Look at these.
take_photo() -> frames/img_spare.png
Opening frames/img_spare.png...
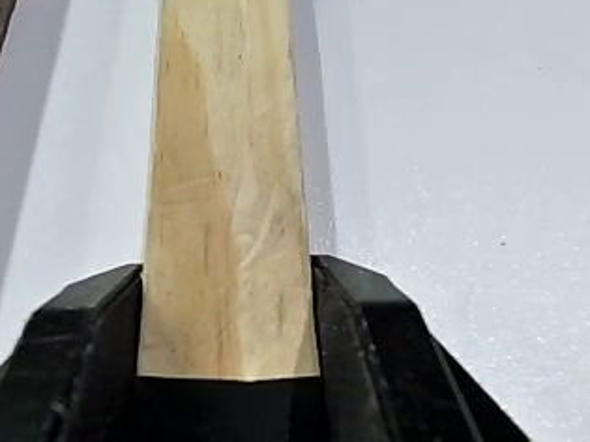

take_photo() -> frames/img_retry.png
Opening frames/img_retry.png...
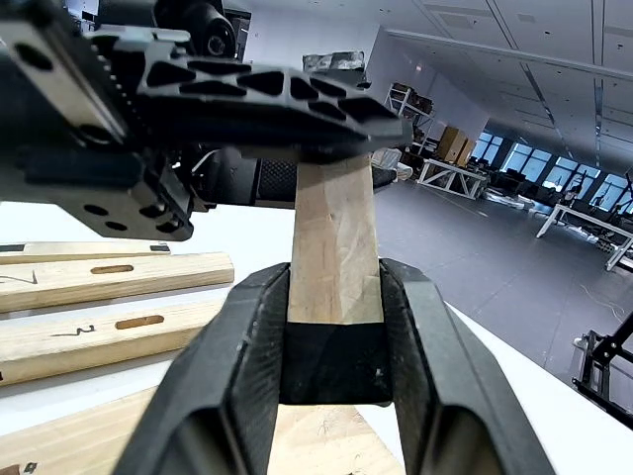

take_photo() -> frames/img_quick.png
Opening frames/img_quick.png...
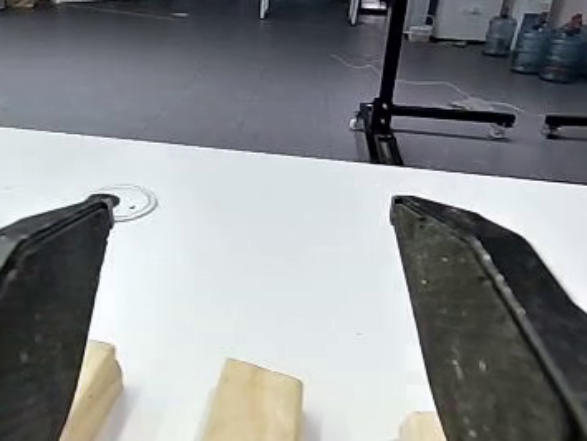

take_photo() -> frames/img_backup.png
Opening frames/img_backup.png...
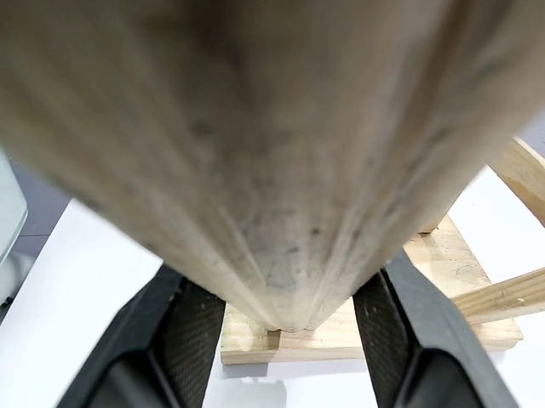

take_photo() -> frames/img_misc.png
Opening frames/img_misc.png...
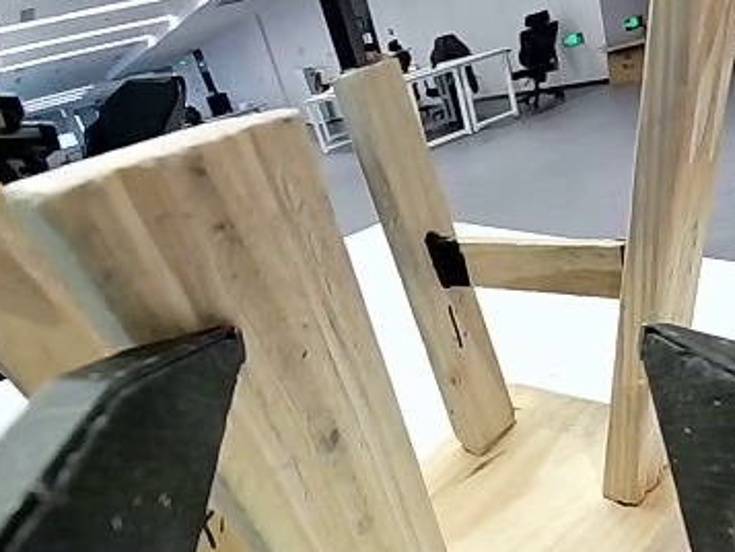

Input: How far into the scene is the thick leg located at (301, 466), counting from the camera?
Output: 125 millimeters.
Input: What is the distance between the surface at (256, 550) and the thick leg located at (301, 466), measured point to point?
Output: 22 millimeters.
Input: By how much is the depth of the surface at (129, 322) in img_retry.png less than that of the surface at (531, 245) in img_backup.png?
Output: 42 millimeters.
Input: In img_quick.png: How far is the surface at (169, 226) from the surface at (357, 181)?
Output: 175 millimeters.
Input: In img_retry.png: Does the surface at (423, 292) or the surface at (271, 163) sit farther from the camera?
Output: The surface at (271, 163).
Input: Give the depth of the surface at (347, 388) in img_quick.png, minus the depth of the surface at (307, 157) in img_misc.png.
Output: 130 millimeters.
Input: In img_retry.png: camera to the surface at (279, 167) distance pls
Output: 146 millimeters.
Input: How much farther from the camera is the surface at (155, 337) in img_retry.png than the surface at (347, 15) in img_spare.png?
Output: 88 millimeters.
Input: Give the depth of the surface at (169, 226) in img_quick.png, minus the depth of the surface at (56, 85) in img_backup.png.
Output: 326 millimeters.
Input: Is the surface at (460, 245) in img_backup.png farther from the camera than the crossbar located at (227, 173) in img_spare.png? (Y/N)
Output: Y.
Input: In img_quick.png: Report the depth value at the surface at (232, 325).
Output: 274 millimeters.
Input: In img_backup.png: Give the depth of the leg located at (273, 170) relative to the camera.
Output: 40 millimeters.
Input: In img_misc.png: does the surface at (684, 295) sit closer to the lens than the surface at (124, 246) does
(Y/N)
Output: N.
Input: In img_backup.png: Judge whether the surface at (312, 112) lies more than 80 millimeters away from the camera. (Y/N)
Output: N.
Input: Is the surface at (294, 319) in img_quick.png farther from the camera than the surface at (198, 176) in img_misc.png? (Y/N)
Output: Y.
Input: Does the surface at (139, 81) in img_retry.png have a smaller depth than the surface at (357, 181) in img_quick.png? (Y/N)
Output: Y.
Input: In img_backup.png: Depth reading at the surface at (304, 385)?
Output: 182 millimeters.
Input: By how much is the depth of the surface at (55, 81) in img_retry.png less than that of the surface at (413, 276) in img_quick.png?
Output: 33 millimeters.
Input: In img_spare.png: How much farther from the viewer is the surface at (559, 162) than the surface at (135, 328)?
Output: 39 millimeters.
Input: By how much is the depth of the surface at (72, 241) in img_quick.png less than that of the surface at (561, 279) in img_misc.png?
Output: 178 millimeters.
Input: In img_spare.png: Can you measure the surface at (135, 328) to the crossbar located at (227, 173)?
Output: 35 millimeters.
